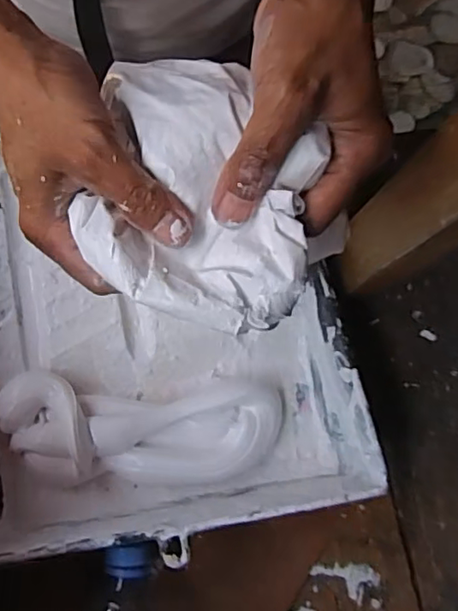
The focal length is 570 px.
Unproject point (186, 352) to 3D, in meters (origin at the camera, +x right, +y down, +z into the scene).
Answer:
(-0.037, 0.038, 0.464)

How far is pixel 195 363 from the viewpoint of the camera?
18.33 inches

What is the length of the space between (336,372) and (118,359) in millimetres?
167

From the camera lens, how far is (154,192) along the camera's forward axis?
0.796ft

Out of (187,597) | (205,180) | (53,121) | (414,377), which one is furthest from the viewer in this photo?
(414,377)

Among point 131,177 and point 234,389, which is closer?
point 131,177

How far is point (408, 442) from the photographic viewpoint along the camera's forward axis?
490mm

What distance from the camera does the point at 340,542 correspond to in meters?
0.47

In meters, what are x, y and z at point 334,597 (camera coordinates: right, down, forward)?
(0.076, 0.223, 0.457)

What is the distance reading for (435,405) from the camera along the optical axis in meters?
0.50

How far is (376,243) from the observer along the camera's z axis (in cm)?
37.6

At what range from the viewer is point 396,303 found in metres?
0.51

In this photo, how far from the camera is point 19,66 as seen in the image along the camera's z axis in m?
0.23

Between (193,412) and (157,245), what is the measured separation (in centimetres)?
22.1

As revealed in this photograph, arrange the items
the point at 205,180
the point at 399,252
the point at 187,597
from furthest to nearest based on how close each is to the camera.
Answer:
the point at 187,597, the point at 399,252, the point at 205,180

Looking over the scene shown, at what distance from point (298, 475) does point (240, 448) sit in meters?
0.05

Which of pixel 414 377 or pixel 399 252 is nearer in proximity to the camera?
pixel 399 252

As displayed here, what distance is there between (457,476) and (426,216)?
25.5cm

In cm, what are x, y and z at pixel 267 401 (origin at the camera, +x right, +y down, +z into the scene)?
(2.6, 7.5, 45.6)

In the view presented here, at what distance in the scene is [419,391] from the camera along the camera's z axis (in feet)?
1.63

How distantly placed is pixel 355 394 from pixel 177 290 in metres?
0.22

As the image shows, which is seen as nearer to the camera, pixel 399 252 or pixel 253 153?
pixel 253 153
